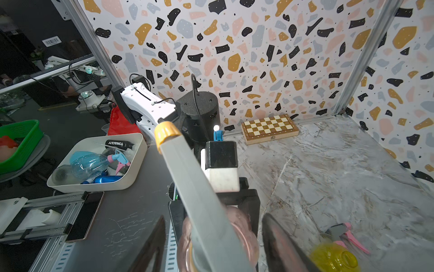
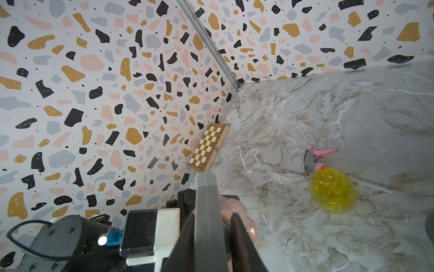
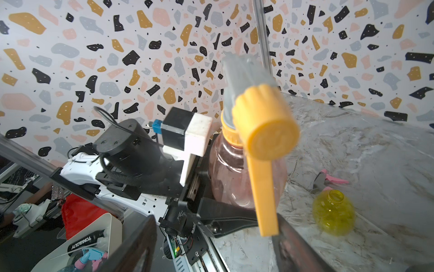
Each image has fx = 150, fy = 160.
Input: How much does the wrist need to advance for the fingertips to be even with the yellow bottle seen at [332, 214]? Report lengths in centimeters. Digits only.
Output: 17.5
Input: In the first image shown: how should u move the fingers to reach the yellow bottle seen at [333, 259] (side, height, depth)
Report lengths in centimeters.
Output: 25.8 right; 28.2 down; 12.2 forward
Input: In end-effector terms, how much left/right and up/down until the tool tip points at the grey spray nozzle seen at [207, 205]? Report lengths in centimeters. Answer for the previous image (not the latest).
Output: 0.4 left; 1.9 up
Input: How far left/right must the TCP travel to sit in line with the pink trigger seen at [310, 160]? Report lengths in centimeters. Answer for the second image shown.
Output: 27.6 right
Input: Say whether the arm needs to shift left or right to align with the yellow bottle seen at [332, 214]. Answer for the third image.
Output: right
